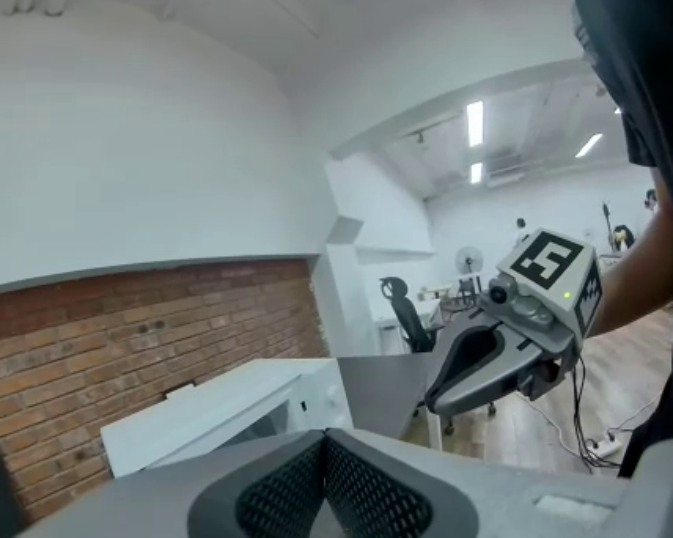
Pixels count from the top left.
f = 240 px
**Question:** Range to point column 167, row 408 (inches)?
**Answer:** 14.8 in

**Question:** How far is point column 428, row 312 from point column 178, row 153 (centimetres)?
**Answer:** 213.1 cm

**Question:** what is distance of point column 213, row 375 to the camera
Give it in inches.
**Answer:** 36.0 in

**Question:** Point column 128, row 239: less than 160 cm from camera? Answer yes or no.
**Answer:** yes

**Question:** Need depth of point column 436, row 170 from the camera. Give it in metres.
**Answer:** 4.929 m

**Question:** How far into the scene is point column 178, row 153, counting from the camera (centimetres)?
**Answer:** 91.3 cm

